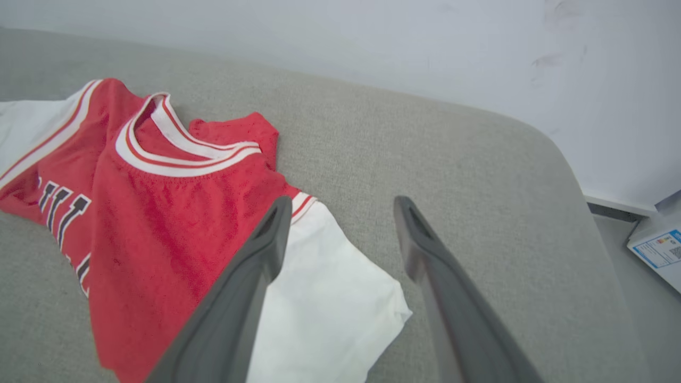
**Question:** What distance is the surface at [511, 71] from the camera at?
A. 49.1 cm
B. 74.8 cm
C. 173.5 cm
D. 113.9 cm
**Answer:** A.

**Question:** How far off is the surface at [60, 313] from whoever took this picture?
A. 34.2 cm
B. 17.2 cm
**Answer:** B.

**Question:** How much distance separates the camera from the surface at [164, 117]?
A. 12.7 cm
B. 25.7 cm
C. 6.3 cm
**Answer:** B.

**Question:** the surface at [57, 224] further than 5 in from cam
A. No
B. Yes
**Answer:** B.

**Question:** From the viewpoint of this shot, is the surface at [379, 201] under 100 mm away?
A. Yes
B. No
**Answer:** B.

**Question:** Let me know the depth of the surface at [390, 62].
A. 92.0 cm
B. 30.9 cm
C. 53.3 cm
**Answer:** C.

